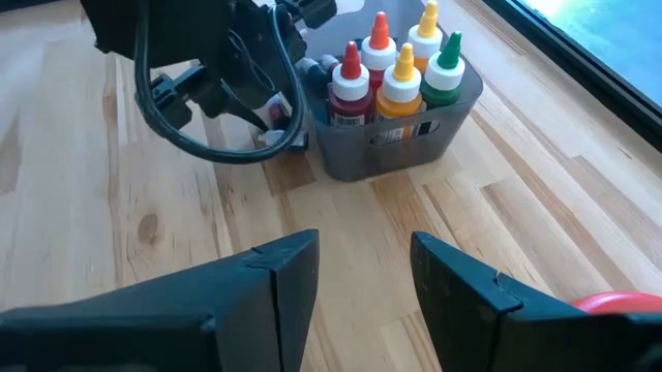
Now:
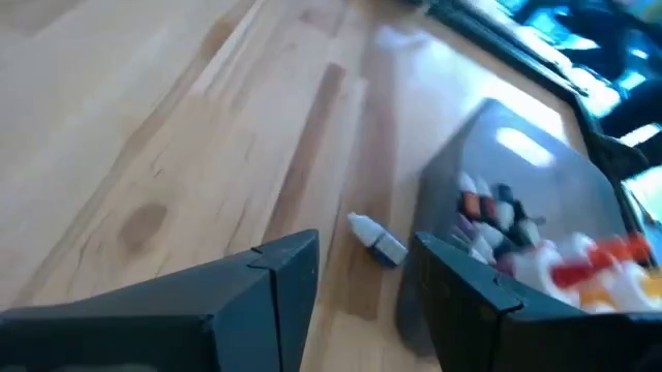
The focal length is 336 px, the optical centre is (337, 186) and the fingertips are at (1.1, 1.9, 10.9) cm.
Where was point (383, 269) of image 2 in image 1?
[304, 153]
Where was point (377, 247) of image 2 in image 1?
[293, 145]
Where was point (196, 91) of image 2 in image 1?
[122, 142]
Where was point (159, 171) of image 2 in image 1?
[136, 199]
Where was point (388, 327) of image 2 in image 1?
[326, 180]
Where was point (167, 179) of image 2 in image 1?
[143, 199]
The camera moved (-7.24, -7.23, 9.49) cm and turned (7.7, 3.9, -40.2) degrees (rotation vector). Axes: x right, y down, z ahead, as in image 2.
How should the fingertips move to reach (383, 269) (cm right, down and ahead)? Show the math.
Same point in image 1: (304, 153)
Lens distortion: small
Without the rotation = (304, 153) rotated by (-7.7, -3.9, 40.2) degrees = (297, 173)
Parallax in y = 173 - 269 = -96 px
Pixels from centre = 173 - 186 = -13 px
Depth = (focal length * move down - pixels from centre * move ahead) / parallax = (336 * (-7.23) - (-13) * 9.49) / (-96) = (-2429.28 - (-123.37)) / (-96) = -2305.91 / (-96) = 24.0 cm
Right of the camera = (x - centre x) * depth / focal length = (383 - 337) * 24.0 / 336 = 3.3 cm
Down from the camera = (y - centre y) * depth / focal length = (269 - 186) * 24.0 / 336 = 5.9 cm
From the fingertips = (right, down, depth) - fingertips = (3.3, 5.9, 24.0) - (1.1, 1.9, 10.9) = (2.2, 4.0, 13.1) cm
Would closing now pinch that exact spot? no
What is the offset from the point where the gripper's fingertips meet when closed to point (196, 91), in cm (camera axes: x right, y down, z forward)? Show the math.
Same point in image 1: (122, 142)
Lens distortion: small
Without the rotation = (122, 142) rotated by (-7.7, -3.9, 40.2) degrees = (165, 47)
Parallax in y = 47 - 91 = -44 px
Pixels from centre = 47 - 186 = -139 px
Depth = (focal length * move down - pixels from centre * move ahead) / parallax = (336 * (-7.23) - (-139) * 9.49) / (-44) = (-2429.28 - (-1319.11)) / (-44) = -1110.17 / (-44) = 25.2 cm
Right of the camera = (x - centre x) * depth / focal length = (196 - 337) * 25.2 / 336 = -10.6 cm
Down from the camera = (y - centre y) * depth / focal length = (91 - 186) * 25.2 / 336 = -7.1 cm
From the fingertips = (right, down, depth) - fingertips = (-10.6, -7.1, 25.2) - (1.1, 1.9, 10.9) = (-11.7, -9.0, 14.3) cm
Would closing now pinch that exact spot? no
